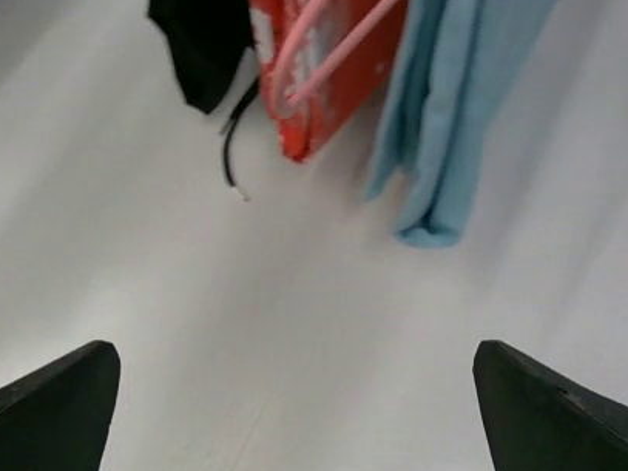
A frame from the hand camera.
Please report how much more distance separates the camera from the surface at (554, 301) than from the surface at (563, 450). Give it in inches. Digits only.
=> 15.9
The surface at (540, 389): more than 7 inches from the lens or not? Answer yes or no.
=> no
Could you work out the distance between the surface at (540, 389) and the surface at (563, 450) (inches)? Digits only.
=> 0.5
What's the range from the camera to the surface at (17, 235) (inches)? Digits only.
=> 21.8
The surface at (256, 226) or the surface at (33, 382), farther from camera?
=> surface at (256, 226)
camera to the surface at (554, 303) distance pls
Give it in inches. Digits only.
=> 19.8
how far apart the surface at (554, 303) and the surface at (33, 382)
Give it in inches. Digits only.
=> 18.4
